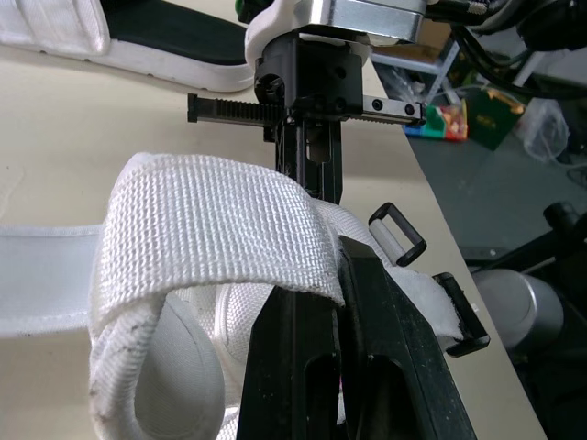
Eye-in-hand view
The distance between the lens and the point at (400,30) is 11.5 centimetres.
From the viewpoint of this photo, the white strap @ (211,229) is 6.1 centimetres away.
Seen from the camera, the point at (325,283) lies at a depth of 6.7 centimetres.
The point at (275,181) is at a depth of 7.1 centimetres.
